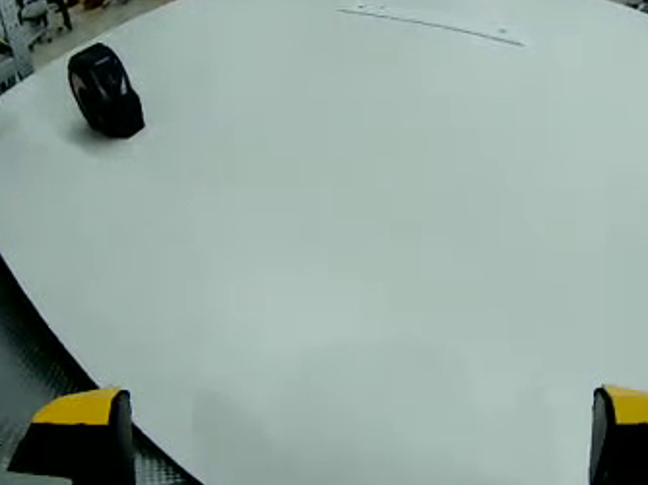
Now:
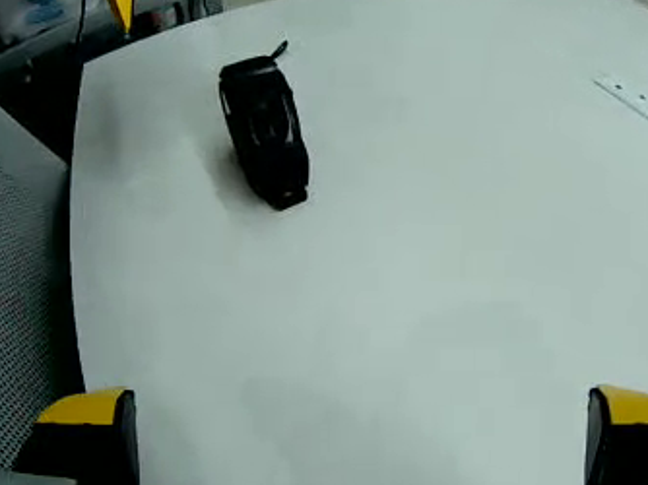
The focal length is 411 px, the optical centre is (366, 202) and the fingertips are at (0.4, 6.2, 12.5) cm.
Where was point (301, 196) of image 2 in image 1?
[143, 125]
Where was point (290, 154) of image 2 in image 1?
[127, 101]
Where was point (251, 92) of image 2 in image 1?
[91, 59]
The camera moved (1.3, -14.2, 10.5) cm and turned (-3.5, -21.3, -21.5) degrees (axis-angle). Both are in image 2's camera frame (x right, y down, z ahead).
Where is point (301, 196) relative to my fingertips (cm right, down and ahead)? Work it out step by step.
Match in image 1: (143, 125)
Lens distortion: too large to triangulate
Depth by eye ≈ 28.9 cm
Right of the camera = (x - centre x) · depth / focal length = (301 - 366) · 28.9 / 411 = -4.6 cm
Down from the camera = (y - centre y) · depth / focal length = (196 - 202) · 28.9 / 411 = -0.4 cm
Offset = (right, down, depth) - fingertips = (-4.6, -0.4, 28.9) - (0.4, 6.2, 12.5) = (-5.0, -6.6, 16.4) cm
If I closed now, would that point be between the fingertips? no
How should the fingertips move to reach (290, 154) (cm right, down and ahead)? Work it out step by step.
Match in image 1: (127, 101)
Lens distortion: too large to triangulate
Depth by eye ≈ 27.3 cm
Right of the camera = (x - centre x) · depth / focal length = (290 - 366) · 27.3 / 411 = -5.0 cm
Down from the camera = (y - centre y) · depth / focal length = (154 - 202) · 27.3 / 411 = -3.2 cm
Offset = (right, down, depth) - fingertips = (-5.0, -3.2, 27.3) - (0.4, 6.2, 12.5) = (-5.4, -9.4, 14.8) cm
If I closed now, would that point be between the fingertips? no
